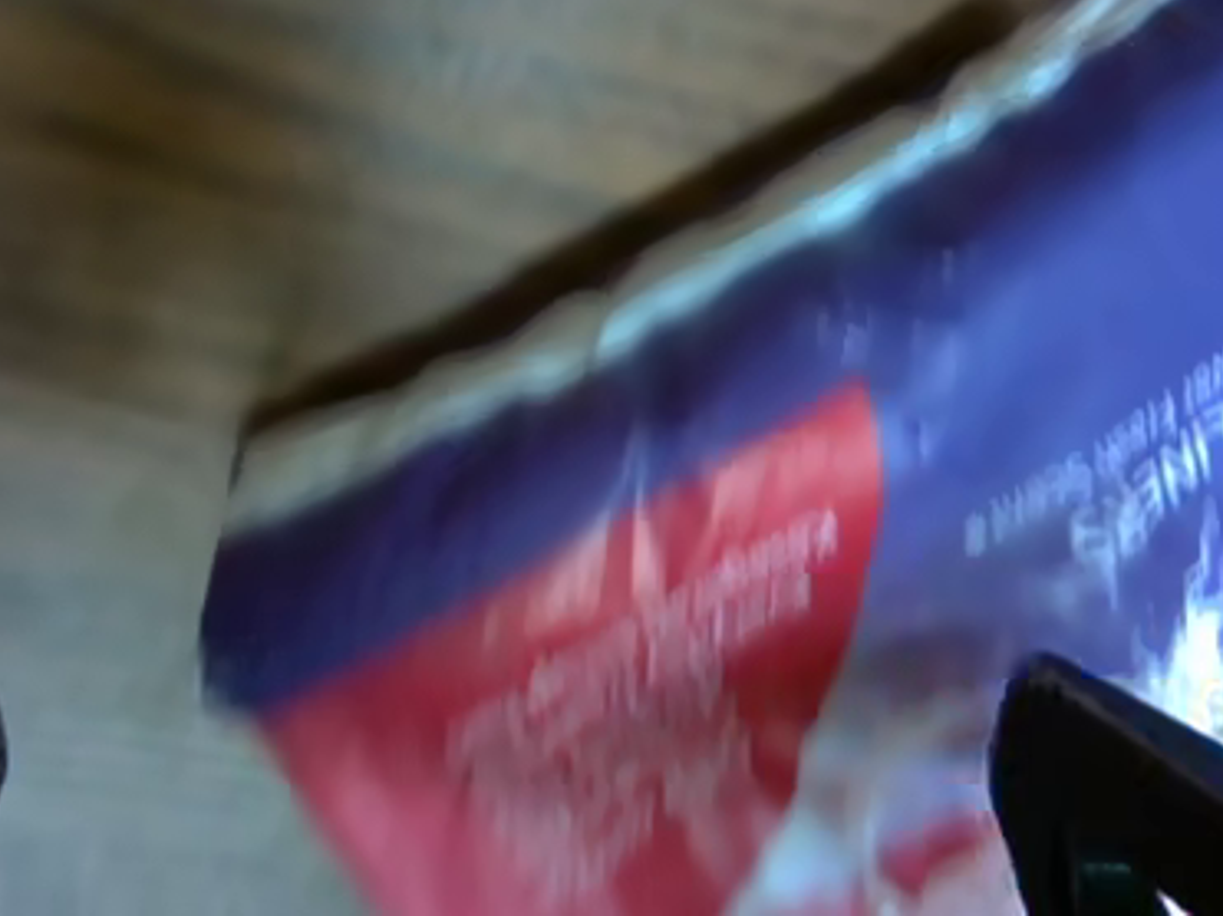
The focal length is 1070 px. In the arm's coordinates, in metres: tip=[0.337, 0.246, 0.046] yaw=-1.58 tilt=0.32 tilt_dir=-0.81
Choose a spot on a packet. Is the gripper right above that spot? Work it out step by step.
Packet: pixel (1046, 393)
Going straight down, the gripper lands at: (473, 671)
Gap right in the picture ≈ 0.056 m
Gap up in the picture ≈ 0.025 m
Picture right, in the arm's axes = (cos(yaw), sin(yaw)) = (cos(-1.58), sin(-1.58)) = (-0.009, -1.000)
Picture up, in the arm's axes = (-sin(yaw), cos(yaw)) = (1.000, -0.009)
Move = gap right × picture right + gap up × picture up = 0.056 × (-0.009, -1.000) + 0.025 × (1.000, -0.009) = (0.024, -0.056) m
New position = tip + move = (0.337, 0.246) + (0.024, -0.056) = (0.361, 0.190) m
Length of the move = √(0.024² + (-0.056)²) = 0.061 m
Lined up (within 0.02 m)? 0.061 ≥ 0.02, so no
